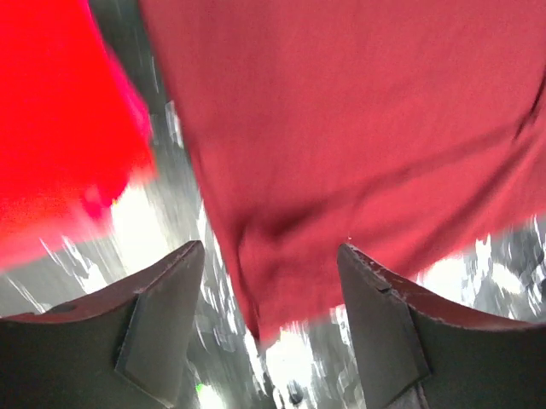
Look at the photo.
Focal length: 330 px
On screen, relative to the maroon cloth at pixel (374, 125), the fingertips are lower.
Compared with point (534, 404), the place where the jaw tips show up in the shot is higher.
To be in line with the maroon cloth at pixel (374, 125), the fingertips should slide 9cm right.
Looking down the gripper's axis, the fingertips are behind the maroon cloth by 17cm.
